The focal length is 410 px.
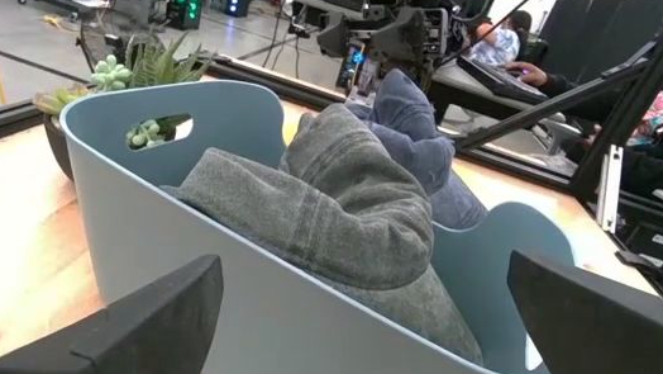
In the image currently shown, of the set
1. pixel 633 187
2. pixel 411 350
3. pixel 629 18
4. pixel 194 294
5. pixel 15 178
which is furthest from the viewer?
pixel 629 18

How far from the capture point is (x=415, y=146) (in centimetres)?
35.5

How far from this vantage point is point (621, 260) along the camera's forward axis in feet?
1.816

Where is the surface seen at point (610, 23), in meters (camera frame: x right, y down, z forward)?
(2.788, -1.632, 4.147)

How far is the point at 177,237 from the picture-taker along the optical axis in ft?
0.603

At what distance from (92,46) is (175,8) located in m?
3.011

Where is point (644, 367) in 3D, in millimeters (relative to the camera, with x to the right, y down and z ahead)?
(51, 29, 67)

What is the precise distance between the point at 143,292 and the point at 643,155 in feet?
5.538

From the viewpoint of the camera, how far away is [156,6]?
196.00 inches

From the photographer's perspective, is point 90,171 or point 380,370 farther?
point 90,171

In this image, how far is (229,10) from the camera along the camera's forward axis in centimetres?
611.8

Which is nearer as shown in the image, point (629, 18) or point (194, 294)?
point (194, 294)

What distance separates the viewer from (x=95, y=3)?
4310mm

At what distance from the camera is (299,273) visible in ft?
0.501

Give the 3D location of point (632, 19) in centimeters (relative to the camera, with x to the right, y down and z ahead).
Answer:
(288.8, -160.6, 399.4)

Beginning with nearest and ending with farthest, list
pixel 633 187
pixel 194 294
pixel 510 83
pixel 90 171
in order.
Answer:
1. pixel 194 294
2. pixel 90 171
3. pixel 510 83
4. pixel 633 187

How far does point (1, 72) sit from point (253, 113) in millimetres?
3056

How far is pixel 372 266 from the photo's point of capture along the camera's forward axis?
0.647 feet

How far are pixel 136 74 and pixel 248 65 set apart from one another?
0.532m

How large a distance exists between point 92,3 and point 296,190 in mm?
5183

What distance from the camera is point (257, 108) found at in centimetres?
36.2

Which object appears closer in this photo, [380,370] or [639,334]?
[639,334]

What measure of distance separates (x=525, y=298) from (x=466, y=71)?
51.08 inches
